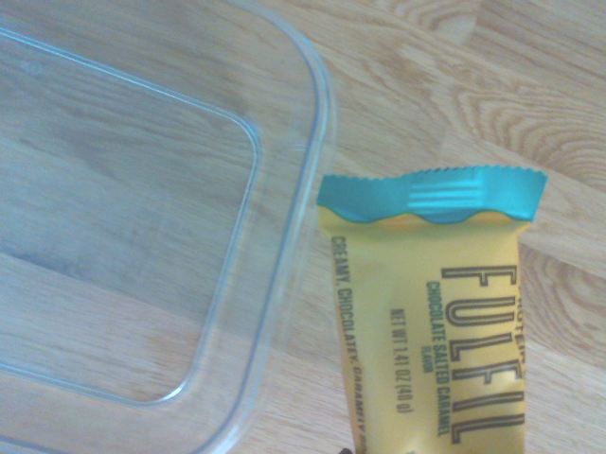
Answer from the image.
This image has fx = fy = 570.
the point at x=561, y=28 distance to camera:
0.35m.
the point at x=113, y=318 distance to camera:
0.27m.
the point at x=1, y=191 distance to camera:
0.27m.
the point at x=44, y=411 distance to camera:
0.25m.
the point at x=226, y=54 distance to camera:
0.30m.
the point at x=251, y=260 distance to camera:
0.29m.
